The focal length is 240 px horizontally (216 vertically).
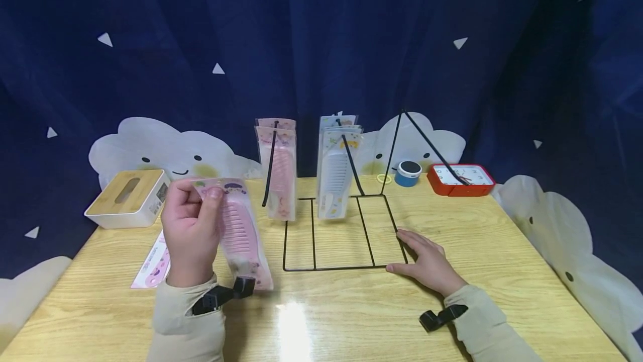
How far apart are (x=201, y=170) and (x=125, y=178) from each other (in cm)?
17.9

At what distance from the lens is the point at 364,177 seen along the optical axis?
2.298 ft

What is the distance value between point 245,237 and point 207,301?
0.093 metres

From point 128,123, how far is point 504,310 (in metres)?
0.864

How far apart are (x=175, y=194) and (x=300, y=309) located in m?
0.314

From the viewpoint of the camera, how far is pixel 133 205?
0.535 metres

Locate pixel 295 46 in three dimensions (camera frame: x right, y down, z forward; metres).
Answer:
(-0.041, -0.260, 0.421)

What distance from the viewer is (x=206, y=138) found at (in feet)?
1.903

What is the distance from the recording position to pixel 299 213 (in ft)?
1.950

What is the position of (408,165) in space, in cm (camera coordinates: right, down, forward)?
(24.2, -4.5, 65.1)

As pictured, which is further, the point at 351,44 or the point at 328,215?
the point at 328,215

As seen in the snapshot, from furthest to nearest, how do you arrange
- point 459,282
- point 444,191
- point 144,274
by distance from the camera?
point 444,191
point 144,274
point 459,282

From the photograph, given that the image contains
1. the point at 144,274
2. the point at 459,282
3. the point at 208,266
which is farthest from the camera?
the point at 144,274

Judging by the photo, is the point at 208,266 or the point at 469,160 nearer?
the point at 208,266

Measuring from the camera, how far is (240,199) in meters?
0.301

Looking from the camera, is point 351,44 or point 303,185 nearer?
point 351,44

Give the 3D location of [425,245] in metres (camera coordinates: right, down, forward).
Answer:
(0.212, 0.142, 0.478)

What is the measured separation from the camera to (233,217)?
0.316m

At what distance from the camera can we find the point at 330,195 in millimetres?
485

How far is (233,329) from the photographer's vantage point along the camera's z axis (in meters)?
0.409

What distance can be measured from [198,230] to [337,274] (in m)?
0.304

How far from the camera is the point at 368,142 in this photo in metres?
0.613

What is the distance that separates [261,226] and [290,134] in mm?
282
